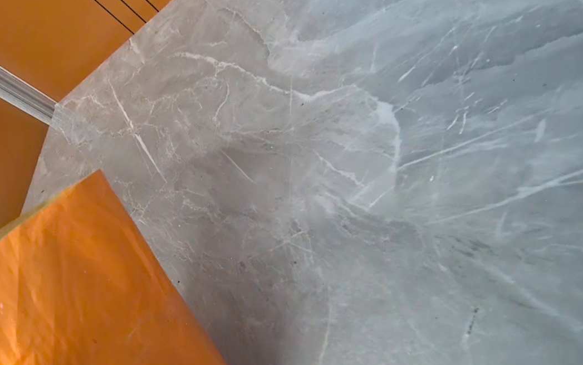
Prompt: Using depth, how far is the surface at x=166, y=248 from the surface at x=4, y=261, in cm? Just the number.
Response: 23.9

Prompt: From the camera's point of view, how much farther is the surface at x=186, y=67 than the surface at x=537, y=252, in cm? Just the number.
Response: 27.2

Prompt: Let me know the depth of the surface at x=137, y=125. In cm, please. Just the number.
Response: 49.9

Prompt: For this image, determine the depth of the surface at x=30, y=179. In cm, please. Just the number.
Response: 73.5

Prompt: In this picture, how far from the camera is the surface at x=223, y=238, in cm? Just the number.
Response: 31.6

Prompt: From where the camera is, is the surface at x=166, y=248 the more distant one compared to the surface at x=4, y=261?
Response: yes

